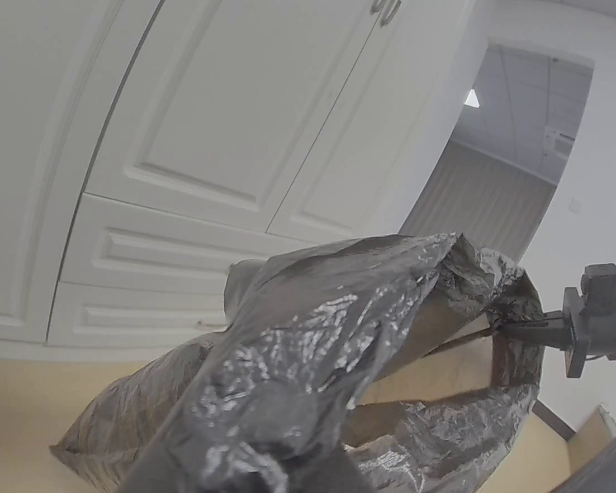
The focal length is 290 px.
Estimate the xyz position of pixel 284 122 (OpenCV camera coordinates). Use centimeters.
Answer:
(-3.9, -23.6, 51.9)

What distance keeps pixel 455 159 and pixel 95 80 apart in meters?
6.713

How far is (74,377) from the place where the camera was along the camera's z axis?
1.627 ft

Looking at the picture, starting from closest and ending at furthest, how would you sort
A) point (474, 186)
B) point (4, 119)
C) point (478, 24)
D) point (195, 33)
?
point (4, 119) → point (195, 33) → point (478, 24) → point (474, 186)

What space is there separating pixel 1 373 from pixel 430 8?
1.342 metres

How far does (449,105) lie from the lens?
2.165 m

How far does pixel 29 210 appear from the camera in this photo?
0.300 m

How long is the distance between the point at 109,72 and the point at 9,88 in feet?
0.454

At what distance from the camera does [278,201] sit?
2.059 ft

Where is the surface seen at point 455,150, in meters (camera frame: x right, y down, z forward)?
(3.229, -1.911, 5.792)

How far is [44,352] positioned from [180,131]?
558 millimetres

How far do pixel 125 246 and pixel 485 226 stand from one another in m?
6.657

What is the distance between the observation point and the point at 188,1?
0.287m

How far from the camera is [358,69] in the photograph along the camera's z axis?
1.846ft

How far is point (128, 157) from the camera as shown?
364 millimetres

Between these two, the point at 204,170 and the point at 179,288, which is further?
the point at 179,288

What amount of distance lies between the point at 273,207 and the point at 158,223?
25.3cm

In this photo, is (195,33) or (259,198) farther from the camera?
(259,198)

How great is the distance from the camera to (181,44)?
320 mm

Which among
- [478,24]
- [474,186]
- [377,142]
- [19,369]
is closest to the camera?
[19,369]

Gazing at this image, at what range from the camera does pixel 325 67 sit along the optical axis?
0.507m

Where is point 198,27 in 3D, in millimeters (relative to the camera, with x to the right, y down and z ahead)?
(-146, -312, 318)

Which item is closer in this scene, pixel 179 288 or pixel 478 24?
pixel 179 288
